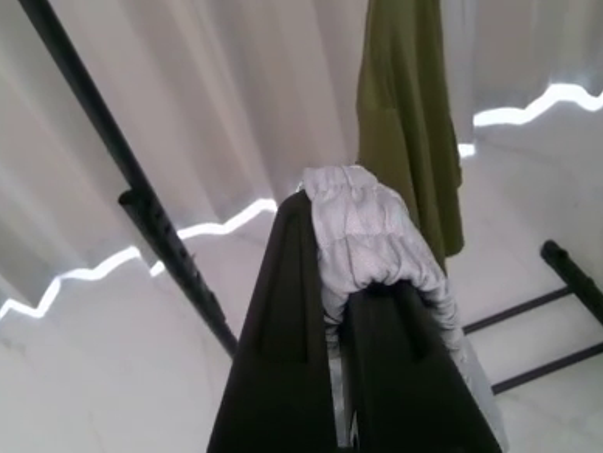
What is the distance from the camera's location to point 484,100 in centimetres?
148.8

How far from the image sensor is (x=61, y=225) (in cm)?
132.1

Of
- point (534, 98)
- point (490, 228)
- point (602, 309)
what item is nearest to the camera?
point (602, 309)

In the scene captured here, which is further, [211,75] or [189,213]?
[189,213]

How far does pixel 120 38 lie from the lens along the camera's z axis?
1.06 meters

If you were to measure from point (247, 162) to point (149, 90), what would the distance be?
33.4 cm

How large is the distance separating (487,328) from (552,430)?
23.3cm

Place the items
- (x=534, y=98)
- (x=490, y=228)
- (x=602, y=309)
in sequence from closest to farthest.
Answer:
(x=602, y=309), (x=490, y=228), (x=534, y=98)

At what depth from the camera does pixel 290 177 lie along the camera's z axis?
4.765 ft

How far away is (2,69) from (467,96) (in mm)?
1147

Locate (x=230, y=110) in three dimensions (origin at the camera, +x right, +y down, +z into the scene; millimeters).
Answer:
(-179, -291, 1260)

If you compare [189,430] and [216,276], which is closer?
[189,430]

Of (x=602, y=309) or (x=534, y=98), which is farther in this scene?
(x=534, y=98)

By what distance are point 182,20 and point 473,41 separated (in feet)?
2.40

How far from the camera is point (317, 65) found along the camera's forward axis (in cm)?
124.5

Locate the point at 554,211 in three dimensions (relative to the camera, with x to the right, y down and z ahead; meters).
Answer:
(0.643, -0.038, 1.314)

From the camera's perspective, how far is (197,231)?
4.910 ft

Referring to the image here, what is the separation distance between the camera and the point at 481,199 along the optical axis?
4.548 ft

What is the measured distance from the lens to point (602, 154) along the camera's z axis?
55.47 inches

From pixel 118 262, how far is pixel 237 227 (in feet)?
1.21

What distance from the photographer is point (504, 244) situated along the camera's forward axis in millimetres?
1279

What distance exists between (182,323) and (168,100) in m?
0.57

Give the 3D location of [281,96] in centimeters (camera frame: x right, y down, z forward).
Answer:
(-5.1, -33.0, 128.1)
